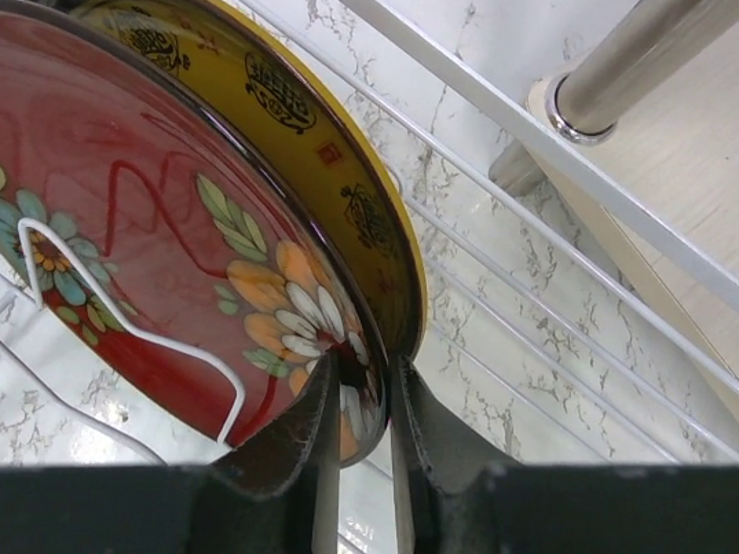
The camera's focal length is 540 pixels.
[INFO] pixel (205, 308) camera depth: 6.2 in
[INFO] pixel (441, 292) camera depth: 10.0 in
[INFO] pixel (697, 359) camera depth: 7.8 in
[INFO] pixel (701, 451) camera depth: 10.1 in
